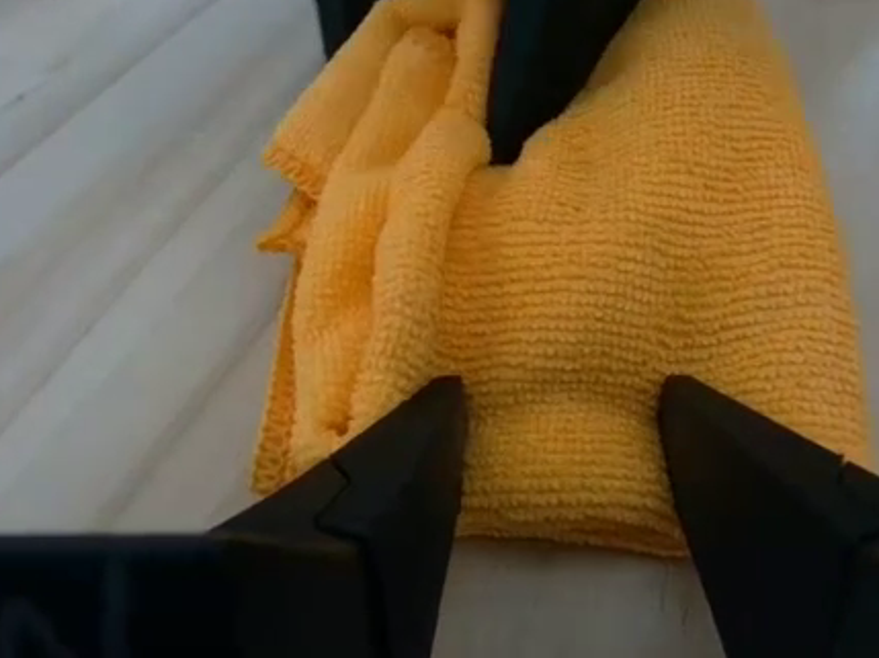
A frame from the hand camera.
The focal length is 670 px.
- What offset, measured in the gripper's frame, separates the fingertips from the yellow cloth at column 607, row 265? Measure in centimetres.
- right by 0.4 centimeters, up by 2.4 centimeters and forward by 0.4 centimeters
